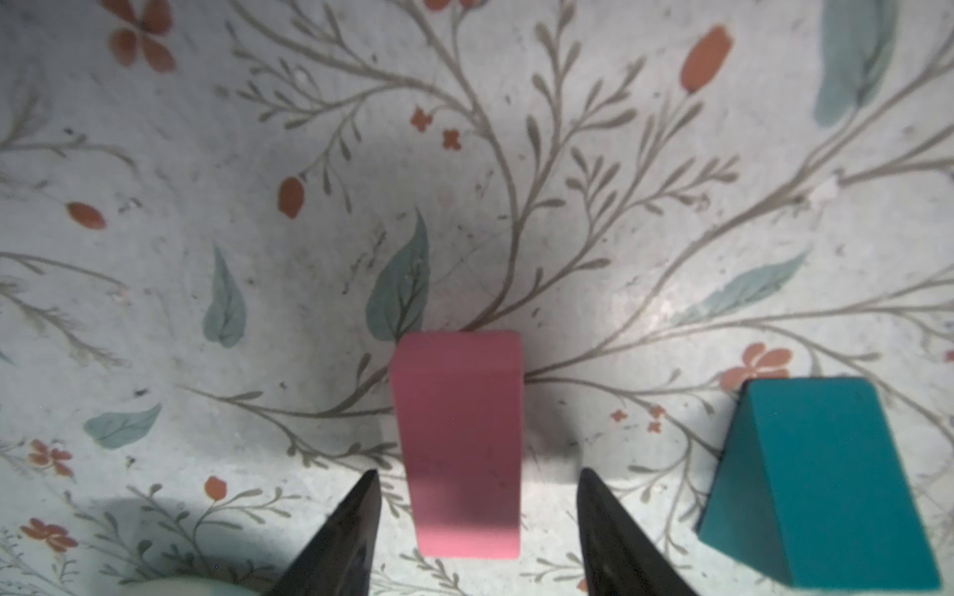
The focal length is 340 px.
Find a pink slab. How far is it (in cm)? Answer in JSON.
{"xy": [455, 373], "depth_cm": 7.0}
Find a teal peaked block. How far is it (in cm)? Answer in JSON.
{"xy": [810, 510], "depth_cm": 7.3}
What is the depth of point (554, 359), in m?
0.09
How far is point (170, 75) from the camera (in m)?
0.06
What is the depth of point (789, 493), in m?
0.07
